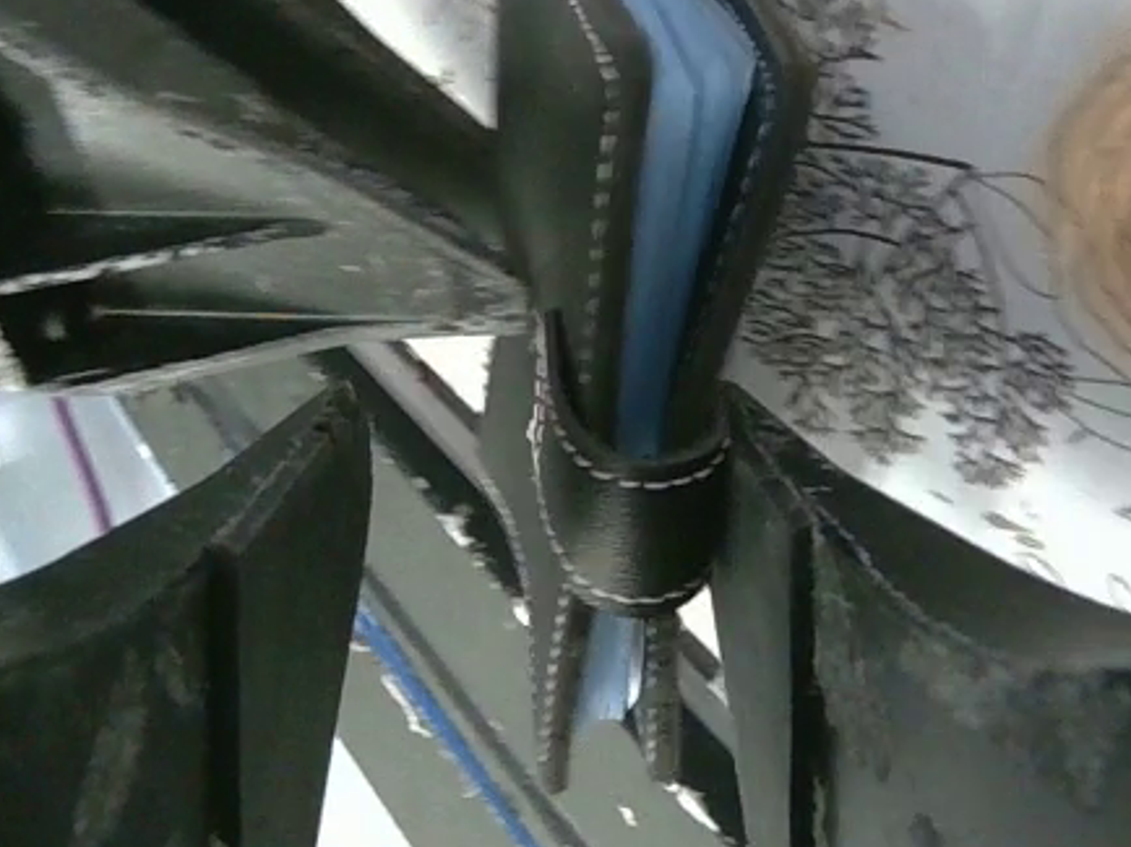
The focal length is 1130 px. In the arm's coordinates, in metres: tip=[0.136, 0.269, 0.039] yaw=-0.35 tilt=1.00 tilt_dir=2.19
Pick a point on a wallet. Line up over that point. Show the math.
Wallet: pixel (652, 66)
Where the gripper would land: (715, 331)
Error right in the picture ≈ 0.019 m (measured in the arm's xy plane; from this camera angle, the point appears left of the landing spot)
Error up in the picture ≈ 0.047 m
Picture right, in the arm's axes = (cos(yaw), sin(yaw)) = (cos(-0.35), sin(-0.35)) = (0.939, -0.343)
Picture up, in the arm's axes = (-sin(yaw), cos(yaw)) = (0.343, 0.939)
Move = error right × picture right + error up × picture up = 0.019 × (0.939, -0.343) + 0.047 × (0.343, 0.939) = (0.034, 0.038) m
Target = tip + move = (0.136, 0.269) + (0.034, 0.038) = (0.170, 0.307) m
Length of the move = √(0.034² + 0.038²) = 0.051 m
Lined up already (within 0.02 m)? 0.051 ≥ 0.02, so no
